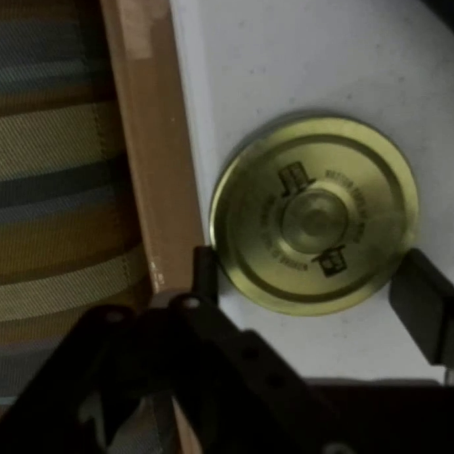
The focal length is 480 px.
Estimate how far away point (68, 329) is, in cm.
22.1
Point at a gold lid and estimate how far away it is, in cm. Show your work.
Location: (313, 213)
Edge pixels: (210, 216), (417, 216)
Size in the image = 417 - 210 = 207 px
Real size ~ 6.6 cm
Distance = focal length * real size / size in the image = 480 * 6.6 / 207 = 15.3 cm
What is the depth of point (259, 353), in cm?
9.5
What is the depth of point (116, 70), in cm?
18.2
